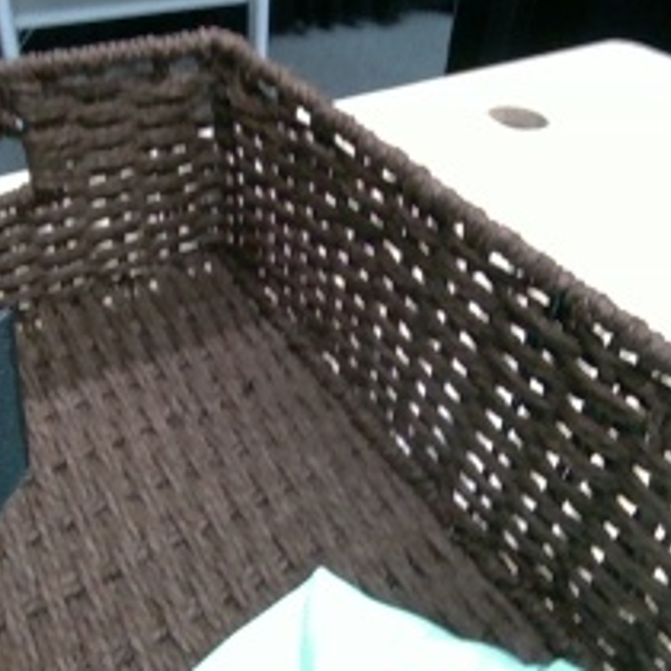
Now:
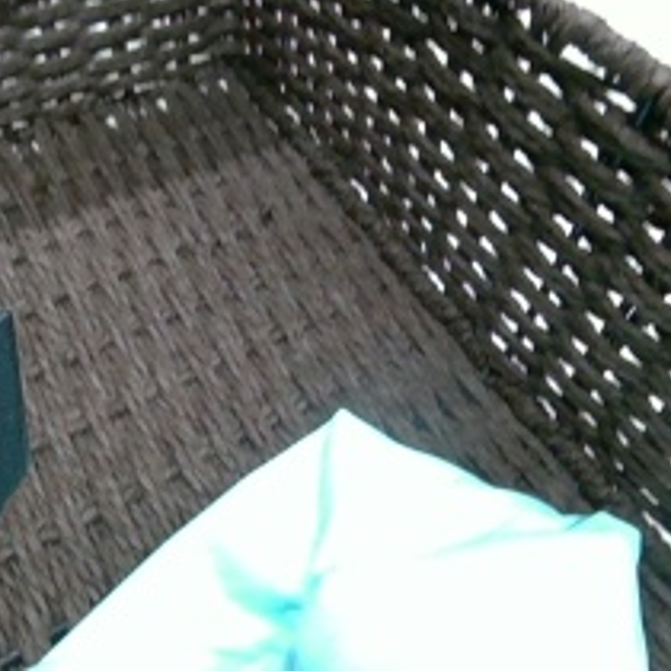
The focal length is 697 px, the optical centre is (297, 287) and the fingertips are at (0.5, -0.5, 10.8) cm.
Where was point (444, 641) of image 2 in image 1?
out of view
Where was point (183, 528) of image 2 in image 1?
out of view
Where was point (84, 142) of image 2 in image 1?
[84, 320]
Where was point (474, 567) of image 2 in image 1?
out of view
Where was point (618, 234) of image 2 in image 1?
[548, 404]
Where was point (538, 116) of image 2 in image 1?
[476, 306]
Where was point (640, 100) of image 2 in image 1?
[551, 297]
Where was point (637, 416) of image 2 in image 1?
[583, 567]
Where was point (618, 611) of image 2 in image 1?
out of view
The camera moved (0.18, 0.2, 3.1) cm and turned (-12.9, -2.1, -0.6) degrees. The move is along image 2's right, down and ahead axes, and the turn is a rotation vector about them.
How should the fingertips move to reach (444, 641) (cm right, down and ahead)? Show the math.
Match in image 1: out of view, so can't triangulate
Depth by eye ≈ 15.7 cm
Right of the camera = (x − centre x) × depth / focal length = (444 − 297) × 15.7 / 697 = 3.3 cm
Down from the camera = (y − centre y) × depth / focal length = (641 − 287) × 15.7 / 697 = 8.0 cm
Offset = (right, down, depth) − fingertips = (3.3, 8.0, 15.7) − (0.5, -0.5, 10.8) = (2.8, 8.5, 4.9) cm
Between the fingers? no
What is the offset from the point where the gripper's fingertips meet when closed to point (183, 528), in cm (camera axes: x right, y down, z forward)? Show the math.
Match in image 1: out of view, so can't triangulate
Depth by eye ≈ 18.4 cm
Right of the camera = (x − centre x) × depth / focal length = (183 − 297) × 18.4 / 697 = -3.0 cm
Down from the camera = (y − centre y) × depth / focal length = (528 − 287) × 18.4 / 697 = 6.4 cm
Offset = (right, down, depth) − fingertips = (-3.0, 6.4, 18.4) − (0.5, -0.5, 10.8) = (-3.5, 6.9, 7.6) cm
Between the fingers? no
